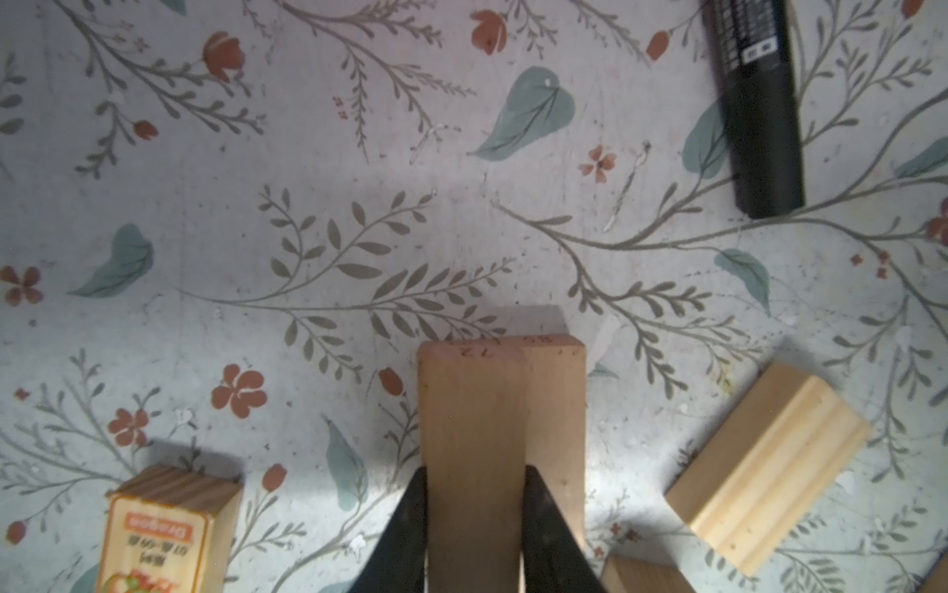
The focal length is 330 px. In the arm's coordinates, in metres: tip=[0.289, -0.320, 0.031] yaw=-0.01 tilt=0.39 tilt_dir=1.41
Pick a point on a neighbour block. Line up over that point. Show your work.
Neighbour block: pixel (557, 410)
Spot straight below the gripper: (471, 489)
Gap right in the picture ≈ 0.025 m
Gap up in the picture ≈ 0.019 m
Picture right, in the arm's axes = (cos(yaw), sin(yaw)) = (cos(-0.01), sin(-0.01)) = (1.000, -0.010)
Picture up, in the arm's axes = (-sin(yaw), cos(yaw)) = (0.010, 1.000)
Move = gap right * picture right + gap up * picture up = 0.025 * (1.000, -0.010) + 0.019 * (0.010, 1.000) = (0.025, 0.019) m
Goal = tip + move = (0.289, -0.320) + (0.025, 0.019) = (0.314, -0.301) m
Length of the move = sqrt(0.025^2 + 0.019^2) = 0.031 m
Already lined up (within 0.02 m)? 0.031 >= 0.02, so no
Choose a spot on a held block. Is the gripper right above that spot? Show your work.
Held block: pixel (472, 410)
Spot straight below the gripper: (471, 489)
Gap right in the picture ≈ 0.000 m
Gap up in the picture ≈ 0.026 m
Picture right, in the arm's axes = (cos(yaw), sin(yaw)) = (cos(-0.01), sin(-0.01)) = (1.000, -0.010)
Picture up, in the arm's axes = (-sin(yaw), cos(yaw)) = (0.010, 1.000)
Move = gap right * picture right + gap up * picture up = 0.000 * (1.000, -0.010) + 0.026 * (0.010, 1.000) = (0.000, 0.026) m
Goal = tip + move = (0.289, -0.320) + (0.000, 0.026) = (0.289, -0.294) m
Length of the move = sqrt(0.000^2 + 0.026^2) = 0.026 m
Lined up (within 0.02 m)? 0.026 >= 0.02, so no
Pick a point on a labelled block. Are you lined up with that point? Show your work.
Labelled block: pixel (169, 524)
Spot straight below the gripper: (471, 489)
Gap right in the picture ≈ -0.087 m
Gap up in the picture ≈ -0.010 m
Picture right, in the arm's axes = (cos(yaw), sin(yaw)) = (cos(-0.01), sin(-0.01)) = (1.000, -0.010)
Picture up, in the arm's axes = (-sin(yaw), cos(yaw)) = (0.010, 1.000)
Move = gap right * picture right + gap up * picture up = -0.087 * (1.000, -0.010) + (-0.010) * (0.010, 1.000) = (-0.087, -0.009) m
Goal = tip + move = (0.289, -0.320) + (-0.087, -0.009) = (0.202, -0.329) m
Length of the move = sqrt((-0.087)^2 + (-0.009)^2) = 0.087 m
Lined up (within 0.02 m)? 0.087 >= 0.02, so no
